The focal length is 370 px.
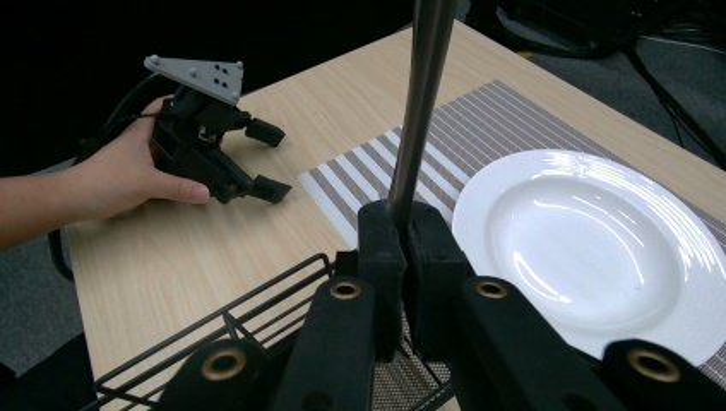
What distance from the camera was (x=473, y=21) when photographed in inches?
63.26

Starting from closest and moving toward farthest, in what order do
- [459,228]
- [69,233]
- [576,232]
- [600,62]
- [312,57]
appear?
[459,228]
[576,232]
[69,233]
[312,57]
[600,62]

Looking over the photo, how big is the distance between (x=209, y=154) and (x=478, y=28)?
5.247ft

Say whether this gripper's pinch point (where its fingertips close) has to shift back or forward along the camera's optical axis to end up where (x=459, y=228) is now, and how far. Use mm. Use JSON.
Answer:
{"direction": "forward", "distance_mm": 205}

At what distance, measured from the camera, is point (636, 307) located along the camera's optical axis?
0.957 ft

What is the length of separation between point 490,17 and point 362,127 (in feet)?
4.700

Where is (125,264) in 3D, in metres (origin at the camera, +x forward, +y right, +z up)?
(0.352, -0.225, -0.057)

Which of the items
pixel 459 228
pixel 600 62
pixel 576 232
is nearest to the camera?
pixel 459 228

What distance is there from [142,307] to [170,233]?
0.077 m

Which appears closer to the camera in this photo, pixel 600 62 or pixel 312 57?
pixel 312 57

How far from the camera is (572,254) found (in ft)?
1.072

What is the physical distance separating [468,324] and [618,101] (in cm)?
166.9

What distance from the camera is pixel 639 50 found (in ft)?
5.120

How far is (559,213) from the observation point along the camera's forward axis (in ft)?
1.155

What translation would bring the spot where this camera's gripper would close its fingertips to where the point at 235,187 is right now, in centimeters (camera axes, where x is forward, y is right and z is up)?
(22.4, -12.4, 2.2)

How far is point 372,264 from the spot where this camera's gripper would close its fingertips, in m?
0.038

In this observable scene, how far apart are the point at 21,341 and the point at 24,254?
0.302 metres

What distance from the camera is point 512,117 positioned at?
44.9 cm

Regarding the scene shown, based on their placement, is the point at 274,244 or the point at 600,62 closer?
the point at 274,244

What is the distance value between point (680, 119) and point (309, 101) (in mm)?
1460

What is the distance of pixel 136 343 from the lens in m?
0.306

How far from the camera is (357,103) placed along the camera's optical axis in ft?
1.573

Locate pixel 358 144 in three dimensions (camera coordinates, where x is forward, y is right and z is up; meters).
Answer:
(0.435, -0.004, 0.070)

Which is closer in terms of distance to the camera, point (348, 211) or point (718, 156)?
point (348, 211)

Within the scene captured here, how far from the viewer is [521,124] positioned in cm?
44.1

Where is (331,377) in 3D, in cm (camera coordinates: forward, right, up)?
(5.1, -0.4, -2.4)

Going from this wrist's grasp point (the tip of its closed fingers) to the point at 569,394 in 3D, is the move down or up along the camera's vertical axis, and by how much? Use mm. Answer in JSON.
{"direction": "down", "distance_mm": 18}
